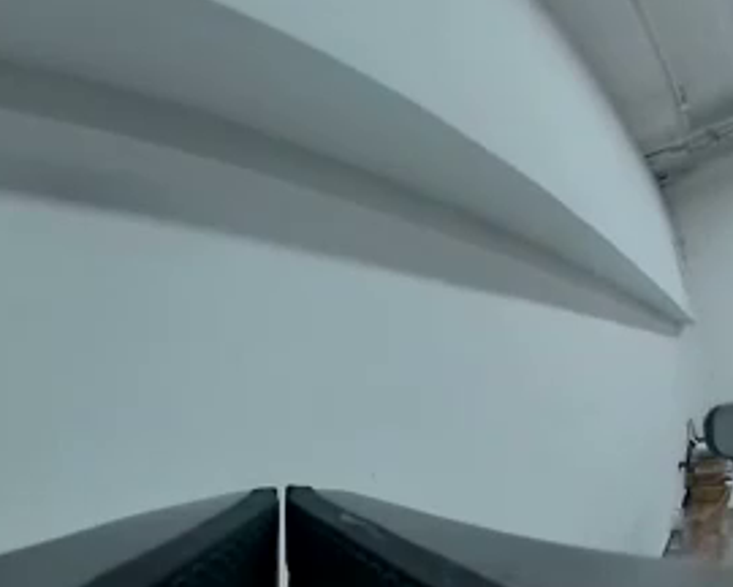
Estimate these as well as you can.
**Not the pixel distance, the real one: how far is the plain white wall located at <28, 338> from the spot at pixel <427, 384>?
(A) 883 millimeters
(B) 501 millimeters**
B

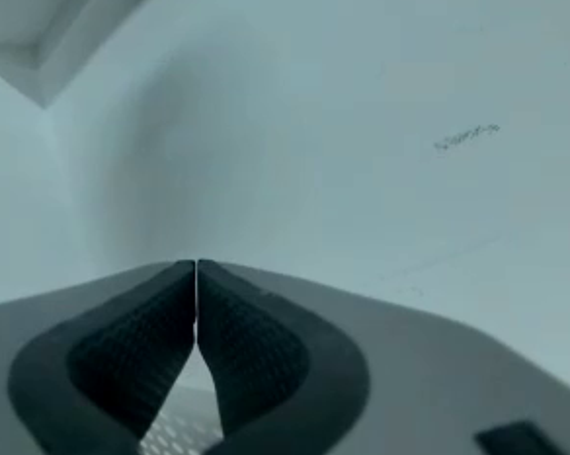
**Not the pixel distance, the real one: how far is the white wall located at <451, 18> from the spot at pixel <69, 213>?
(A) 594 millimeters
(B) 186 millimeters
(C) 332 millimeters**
A

